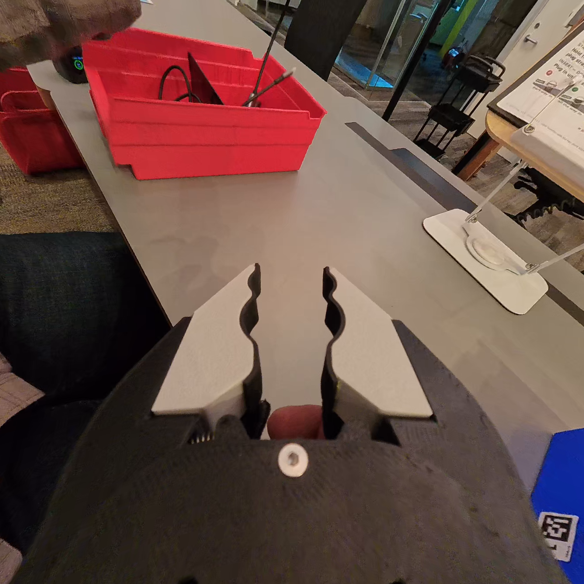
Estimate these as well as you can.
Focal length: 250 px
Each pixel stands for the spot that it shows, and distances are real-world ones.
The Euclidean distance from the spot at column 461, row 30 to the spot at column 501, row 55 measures 190.6 cm.
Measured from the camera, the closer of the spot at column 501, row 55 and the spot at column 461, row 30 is the spot at column 501, row 55.
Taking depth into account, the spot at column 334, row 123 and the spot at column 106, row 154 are 51.6 cm apart.
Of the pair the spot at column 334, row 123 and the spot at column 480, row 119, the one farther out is the spot at column 480, row 119.
